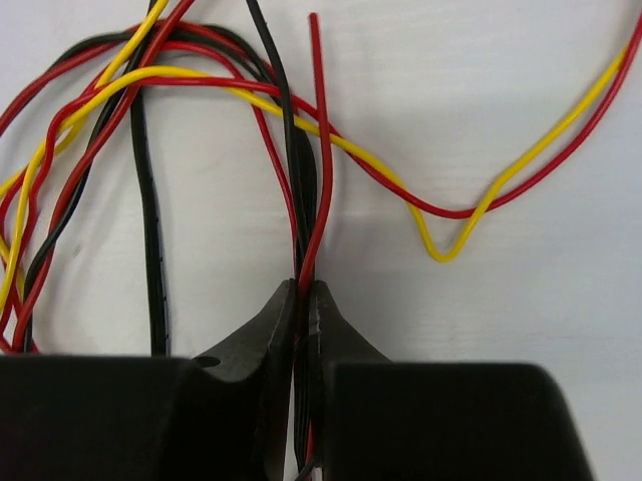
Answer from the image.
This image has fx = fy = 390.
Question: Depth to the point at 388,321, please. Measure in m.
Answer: 0.148 m or so.

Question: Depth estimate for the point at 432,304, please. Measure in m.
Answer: The depth is 0.144 m.

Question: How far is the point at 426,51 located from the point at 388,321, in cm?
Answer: approx 9.6 cm

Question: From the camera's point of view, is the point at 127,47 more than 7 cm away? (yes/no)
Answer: Yes.

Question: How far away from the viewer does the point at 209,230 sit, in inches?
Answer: The point at 209,230 sits about 6.1 in away.

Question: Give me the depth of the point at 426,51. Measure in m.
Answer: I'd estimate 0.133 m.

